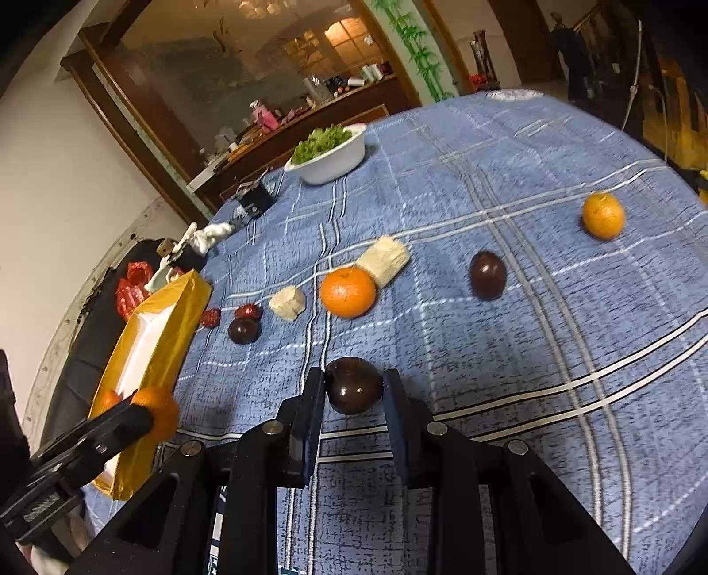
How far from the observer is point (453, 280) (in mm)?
171

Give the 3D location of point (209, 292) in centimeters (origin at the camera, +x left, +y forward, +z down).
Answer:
(19.9, 34.8, -1.8)

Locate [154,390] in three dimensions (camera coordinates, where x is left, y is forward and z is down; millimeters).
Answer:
(121, 130, 53)

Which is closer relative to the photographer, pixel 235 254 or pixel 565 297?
pixel 565 297

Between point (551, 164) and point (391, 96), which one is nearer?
point (551, 164)

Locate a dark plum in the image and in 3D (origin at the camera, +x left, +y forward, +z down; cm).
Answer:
[354,385], at (-0.2, 11.2, 3.4)

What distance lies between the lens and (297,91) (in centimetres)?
99.4

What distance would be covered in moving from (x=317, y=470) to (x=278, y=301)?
140 millimetres

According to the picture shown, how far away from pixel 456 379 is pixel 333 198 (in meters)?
0.297

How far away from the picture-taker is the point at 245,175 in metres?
1.180

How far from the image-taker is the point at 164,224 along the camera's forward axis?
152.0 centimetres

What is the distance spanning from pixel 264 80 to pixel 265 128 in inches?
11.64

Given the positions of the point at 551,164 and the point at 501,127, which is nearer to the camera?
the point at 551,164

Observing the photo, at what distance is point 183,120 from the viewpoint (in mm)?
1109

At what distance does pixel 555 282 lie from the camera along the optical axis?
0.130m

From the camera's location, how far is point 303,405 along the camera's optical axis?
0.300 ft

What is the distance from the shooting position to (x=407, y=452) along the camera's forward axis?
0.233ft

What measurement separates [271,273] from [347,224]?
96mm
